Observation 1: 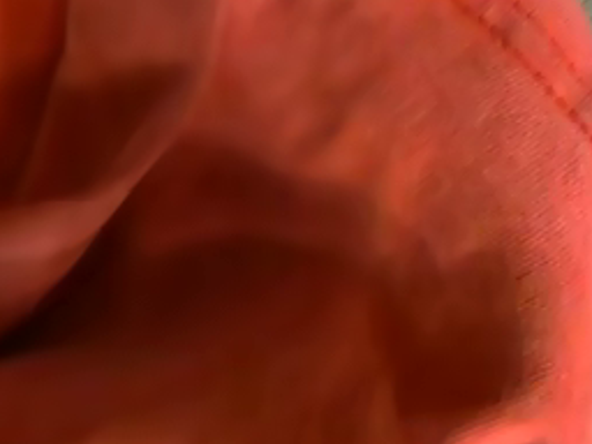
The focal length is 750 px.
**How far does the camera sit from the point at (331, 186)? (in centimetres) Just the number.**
14.3

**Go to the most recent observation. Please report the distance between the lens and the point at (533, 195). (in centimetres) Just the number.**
13.4

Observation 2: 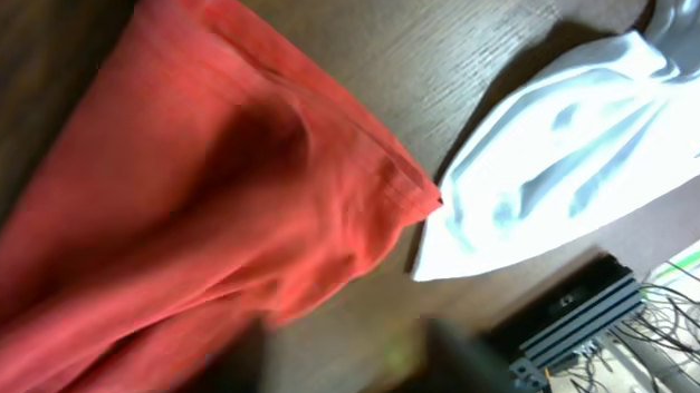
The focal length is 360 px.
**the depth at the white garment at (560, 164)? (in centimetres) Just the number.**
21.0

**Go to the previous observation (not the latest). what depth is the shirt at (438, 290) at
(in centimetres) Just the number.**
14.5

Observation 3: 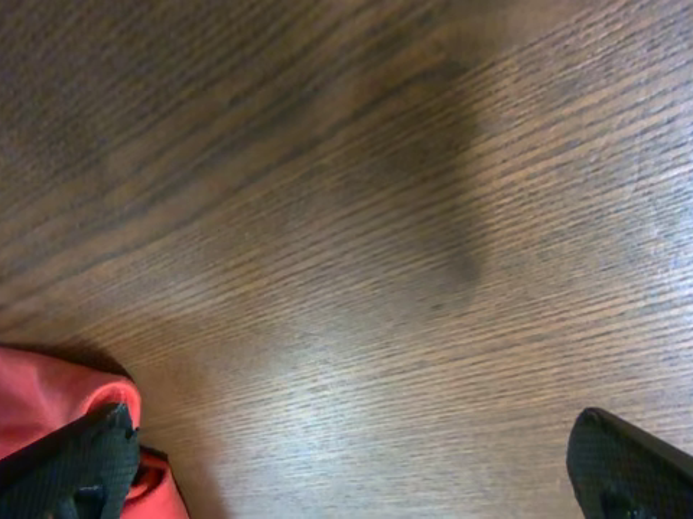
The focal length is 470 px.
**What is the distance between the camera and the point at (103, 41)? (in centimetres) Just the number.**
12.3

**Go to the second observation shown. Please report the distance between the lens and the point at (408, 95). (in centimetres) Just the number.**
17.4

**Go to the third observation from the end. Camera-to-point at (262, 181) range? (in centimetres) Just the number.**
14.5

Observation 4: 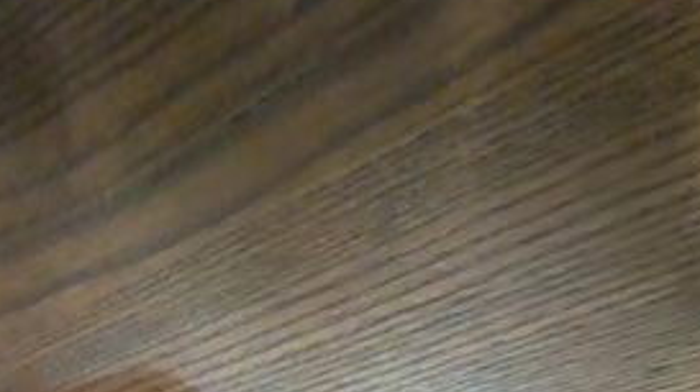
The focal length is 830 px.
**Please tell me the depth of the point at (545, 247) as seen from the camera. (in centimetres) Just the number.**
12.6

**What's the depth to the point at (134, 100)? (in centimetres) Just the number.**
14.8

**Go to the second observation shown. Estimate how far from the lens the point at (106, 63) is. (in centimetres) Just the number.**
11.4

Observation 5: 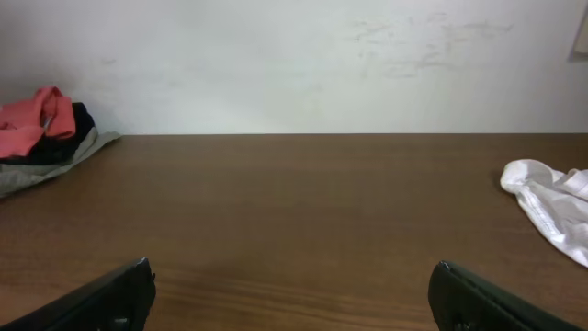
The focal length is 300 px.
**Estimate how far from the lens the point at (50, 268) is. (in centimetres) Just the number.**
34.9

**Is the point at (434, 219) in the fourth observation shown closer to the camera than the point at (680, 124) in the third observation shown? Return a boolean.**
false

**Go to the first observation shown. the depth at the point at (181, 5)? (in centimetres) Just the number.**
12.8

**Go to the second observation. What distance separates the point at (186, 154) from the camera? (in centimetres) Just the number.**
13.0

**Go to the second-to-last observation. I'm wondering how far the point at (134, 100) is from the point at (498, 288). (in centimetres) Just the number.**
6.8

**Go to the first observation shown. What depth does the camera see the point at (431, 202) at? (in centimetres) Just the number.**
13.9

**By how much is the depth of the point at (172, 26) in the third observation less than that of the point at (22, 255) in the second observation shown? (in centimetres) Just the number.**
2.9

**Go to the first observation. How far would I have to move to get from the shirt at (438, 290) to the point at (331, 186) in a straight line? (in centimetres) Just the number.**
2.8

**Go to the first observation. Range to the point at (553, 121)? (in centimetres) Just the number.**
13.1

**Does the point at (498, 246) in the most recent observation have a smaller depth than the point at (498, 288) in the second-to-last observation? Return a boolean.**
false

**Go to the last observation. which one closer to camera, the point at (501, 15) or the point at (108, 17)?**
point at (501, 15)

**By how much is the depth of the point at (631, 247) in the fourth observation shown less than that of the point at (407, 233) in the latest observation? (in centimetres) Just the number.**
23.1

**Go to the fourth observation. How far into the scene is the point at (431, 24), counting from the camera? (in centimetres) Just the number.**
12.0

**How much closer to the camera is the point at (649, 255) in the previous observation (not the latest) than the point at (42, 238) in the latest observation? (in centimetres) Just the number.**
28.1

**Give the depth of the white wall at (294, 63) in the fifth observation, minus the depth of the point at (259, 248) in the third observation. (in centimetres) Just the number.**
43.2

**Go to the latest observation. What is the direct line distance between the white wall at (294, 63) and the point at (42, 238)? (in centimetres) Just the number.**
48.4

